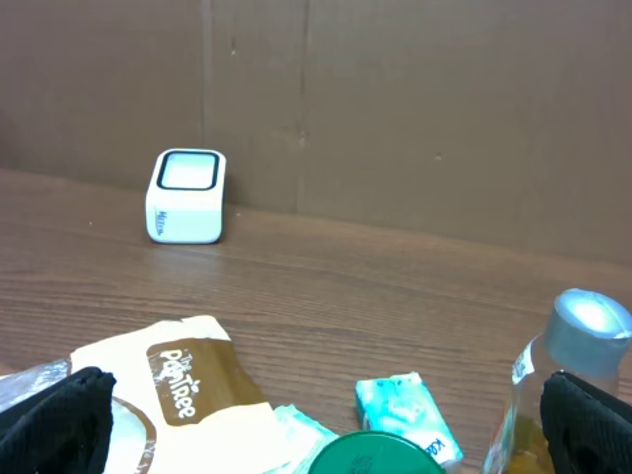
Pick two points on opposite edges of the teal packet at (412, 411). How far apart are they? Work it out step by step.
Actual span: about 7.0 cm
Edge pixels: (356, 383), (450, 431)
Span in pixels = sqrt((450 - 356)^2 + (431 - 383)^2) = 106 px
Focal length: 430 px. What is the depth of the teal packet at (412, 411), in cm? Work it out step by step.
Distance from the camera = focal length * actual span / span in pixels = 430 * 7.0 / 106 = 28.4 cm
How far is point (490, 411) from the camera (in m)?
0.329
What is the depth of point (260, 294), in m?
0.448
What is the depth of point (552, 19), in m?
0.489
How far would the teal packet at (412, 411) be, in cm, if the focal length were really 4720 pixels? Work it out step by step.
Distance from the camera = focal length * actual span / span in pixels = 4720 * 7.0 / 106 = 311.7 cm
